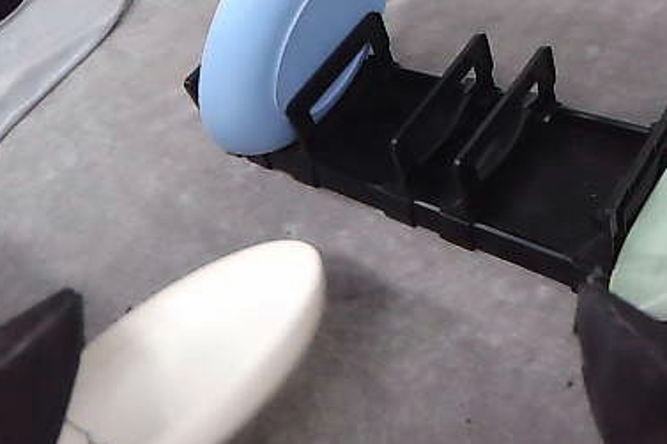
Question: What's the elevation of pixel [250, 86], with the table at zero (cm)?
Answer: 11.8 cm

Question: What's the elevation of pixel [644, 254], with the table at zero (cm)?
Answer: 3.6 cm

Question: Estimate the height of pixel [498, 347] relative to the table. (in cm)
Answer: 0.0 cm

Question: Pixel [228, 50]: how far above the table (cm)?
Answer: 15.0 cm

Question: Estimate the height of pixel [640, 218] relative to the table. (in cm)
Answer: 3.1 cm

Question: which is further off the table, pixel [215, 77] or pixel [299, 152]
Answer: pixel [215, 77]

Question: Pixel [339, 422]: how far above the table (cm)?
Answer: 0.0 cm

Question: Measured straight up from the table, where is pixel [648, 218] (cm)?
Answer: 3.1 cm

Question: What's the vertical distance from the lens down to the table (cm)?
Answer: 41.2 cm

